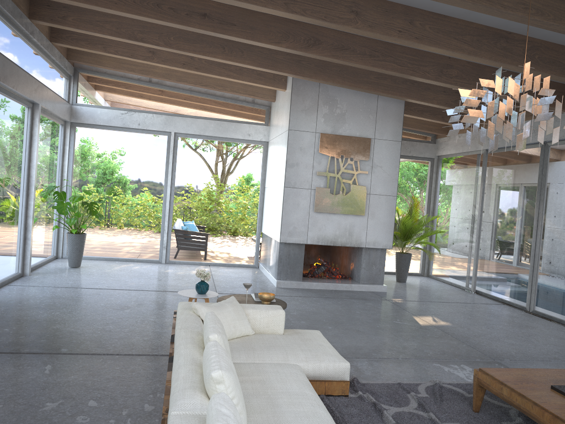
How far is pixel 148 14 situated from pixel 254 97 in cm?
386

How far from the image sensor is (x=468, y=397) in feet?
13.3

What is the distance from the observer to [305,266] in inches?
407

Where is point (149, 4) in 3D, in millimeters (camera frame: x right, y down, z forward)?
(-1645, -2557, 6040)

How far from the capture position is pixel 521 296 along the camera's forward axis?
8146 mm

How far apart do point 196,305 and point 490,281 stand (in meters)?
6.71

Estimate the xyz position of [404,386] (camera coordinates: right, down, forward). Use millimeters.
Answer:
(1034, 1478, 4140)

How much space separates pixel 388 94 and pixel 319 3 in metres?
2.99

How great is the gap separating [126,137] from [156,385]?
698 cm

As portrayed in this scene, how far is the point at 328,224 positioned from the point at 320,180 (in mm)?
773

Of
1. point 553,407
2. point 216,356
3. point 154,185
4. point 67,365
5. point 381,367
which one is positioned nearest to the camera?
point 216,356

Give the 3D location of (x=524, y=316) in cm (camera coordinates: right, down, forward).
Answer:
(372, 161, 752)

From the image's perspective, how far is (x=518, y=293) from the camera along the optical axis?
324 inches

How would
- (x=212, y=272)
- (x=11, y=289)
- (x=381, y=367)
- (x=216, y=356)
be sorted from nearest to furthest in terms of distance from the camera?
1. (x=216, y=356)
2. (x=381, y=367)
3. (x=11, y=289)
4. (x=212, y=272)

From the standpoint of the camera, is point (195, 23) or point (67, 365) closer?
point (67, 365)

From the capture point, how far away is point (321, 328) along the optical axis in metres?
5.88

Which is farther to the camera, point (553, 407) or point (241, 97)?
point (241, 97)

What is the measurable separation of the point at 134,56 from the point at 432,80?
15.8ft

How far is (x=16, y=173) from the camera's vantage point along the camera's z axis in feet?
23.5

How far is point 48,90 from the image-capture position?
798 cm

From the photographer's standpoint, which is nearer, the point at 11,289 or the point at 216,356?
the point at 216,356

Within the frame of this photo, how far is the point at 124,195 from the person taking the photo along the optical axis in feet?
30.5

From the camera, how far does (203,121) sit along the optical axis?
10031 mm
